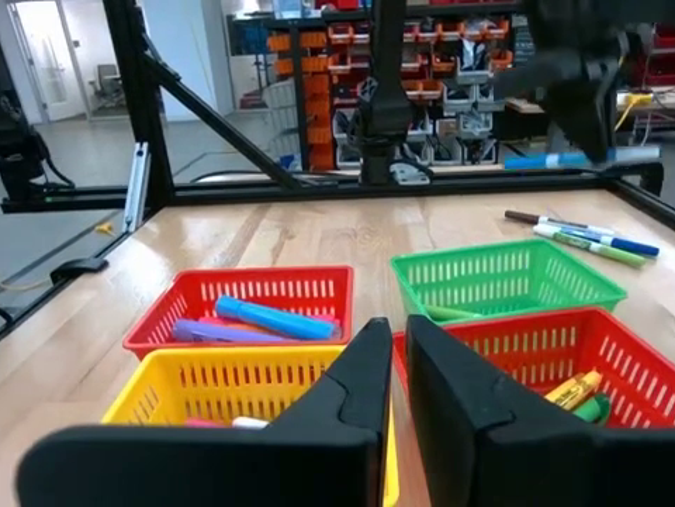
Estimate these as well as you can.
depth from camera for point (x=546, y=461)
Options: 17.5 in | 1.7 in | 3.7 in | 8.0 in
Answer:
1.7 in
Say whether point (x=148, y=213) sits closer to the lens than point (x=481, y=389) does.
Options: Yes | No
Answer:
No
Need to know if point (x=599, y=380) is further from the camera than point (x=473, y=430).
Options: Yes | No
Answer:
Yes
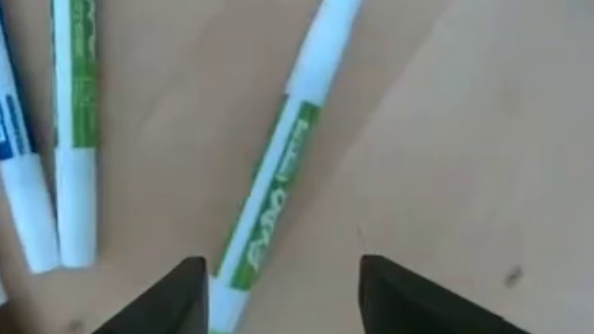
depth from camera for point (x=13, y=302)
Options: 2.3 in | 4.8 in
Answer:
4.8 in
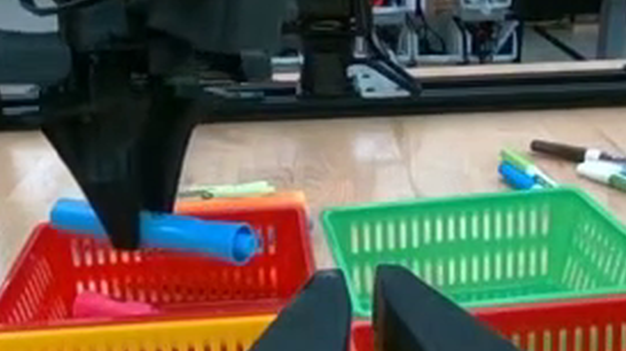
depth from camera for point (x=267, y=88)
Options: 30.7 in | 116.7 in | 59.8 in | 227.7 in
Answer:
30.7 in
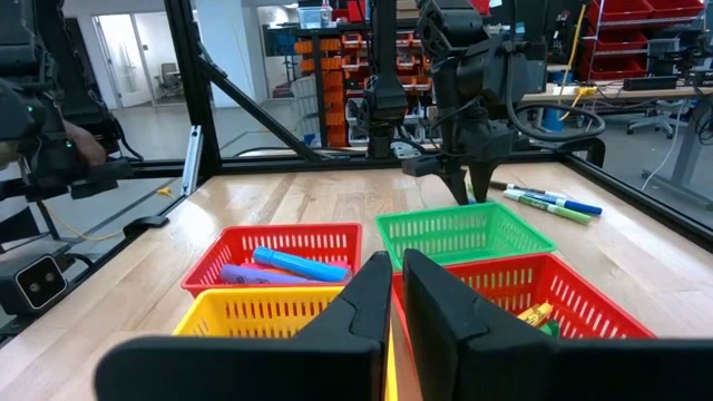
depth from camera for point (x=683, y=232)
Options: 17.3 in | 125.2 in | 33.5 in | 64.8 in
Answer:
17.3 in
